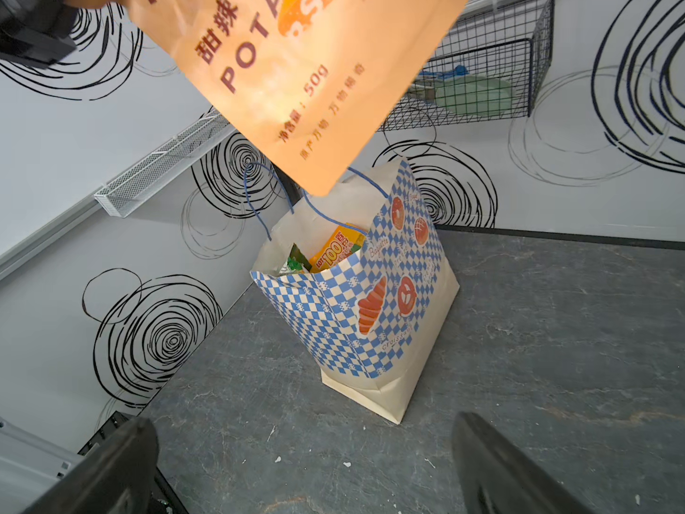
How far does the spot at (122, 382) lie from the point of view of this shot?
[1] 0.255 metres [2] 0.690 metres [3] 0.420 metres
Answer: 2
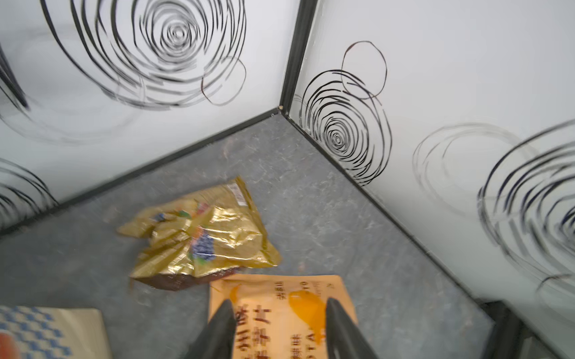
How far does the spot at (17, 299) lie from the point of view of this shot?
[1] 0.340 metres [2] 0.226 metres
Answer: 1
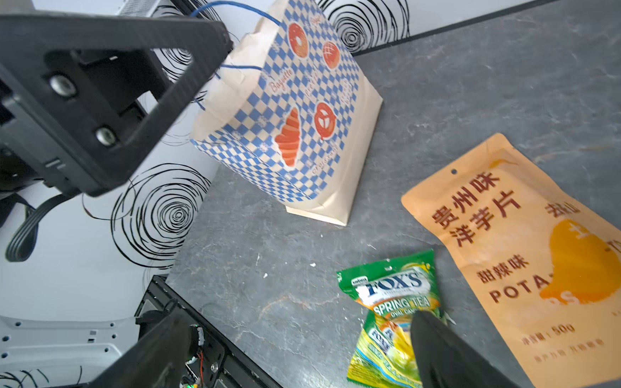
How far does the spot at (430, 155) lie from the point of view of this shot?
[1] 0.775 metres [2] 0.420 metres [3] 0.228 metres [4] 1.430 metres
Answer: 2
